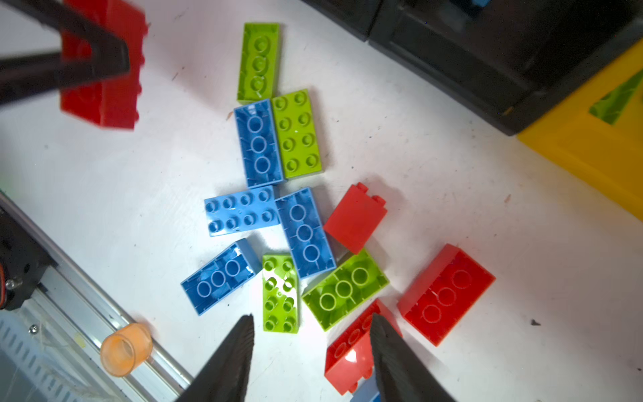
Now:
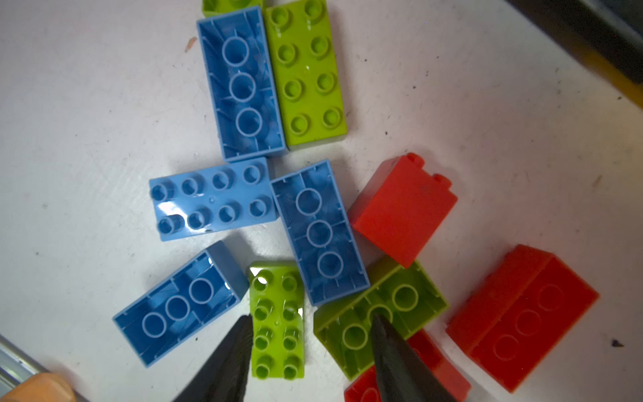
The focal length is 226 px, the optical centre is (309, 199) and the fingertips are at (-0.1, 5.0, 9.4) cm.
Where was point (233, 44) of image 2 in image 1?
[253, 120]
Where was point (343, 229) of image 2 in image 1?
[319, 230]
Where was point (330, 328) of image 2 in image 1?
[311, 294]
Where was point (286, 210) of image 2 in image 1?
[285, 218]
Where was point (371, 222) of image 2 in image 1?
[333, 225]
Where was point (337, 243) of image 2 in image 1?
[315, 239]
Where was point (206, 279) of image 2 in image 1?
[235, 260]
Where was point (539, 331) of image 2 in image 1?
[454, 303]
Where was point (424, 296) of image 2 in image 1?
[373, 276]
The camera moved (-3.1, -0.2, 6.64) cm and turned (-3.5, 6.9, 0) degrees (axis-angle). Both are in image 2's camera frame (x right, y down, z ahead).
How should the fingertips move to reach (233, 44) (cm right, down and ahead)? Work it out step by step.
Same point in image 1: (253, 120)
Lens distortion: small
With the camera's turn undone = (253, 120) rotated by (3.5, -6.9, 0) degrees = (221, 101)
Parallax in y = 101 - 44 = 57 px
Pixels from centre = 101 - 199 = -98 px
Depth = (focal length * move down - pixels from centre * move ahead) / parallax = (226 * (-0.2) - (-98) * 6.64) / 57 = (-45.2 - (-650.72)) / 57 = 605.52 / 57 = 10.6 cm
Right of the camera ~ -3.5 cm
Down from the camera ~ -6.8 cm
Offset = (right, down, depth) - fingertips = (-3.5, -6.8, 10.6) - (-0.1, 5.0, 9.4) = (-3.4, -11.8, 1.2) cm
Between the fingers? no
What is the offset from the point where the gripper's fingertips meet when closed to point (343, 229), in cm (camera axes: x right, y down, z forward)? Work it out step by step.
Same point in image 1: (319, 230)
Lens distortion: small
With the camera's turn undone = (319, 230) rotated by (3.5, -6.9, 0) degrees = (292, 216)
Parallax in x = 292 - 343 = -51 px
Pixels from centre = 292 - 309 = -17 px
Depth = (focal length * move right - pixels from centre * move ahead) / parallax = (226 * (-3.1) - (-17) * 6.64) / (-51) = (-700.6 - (-112.88)) / (-51) = -587.72 / (-51) = 11.5 cm
Right of the camera = (x - centre x) * depth / focal length = (343 - 309) * 11.5 / 226 = 1.7 cm
Down from the camera = (y - centre y) * depth / focal length = (229 - 199) * 11.5 / 226 = 1.5 cm
Offset = (right, down, depth) - fingertips = (1.7, 1.5, 11.5) - (-0.1, 5.0, 9.4) = (1.8, -3.5, 2.1) cm
Between the fingers? no
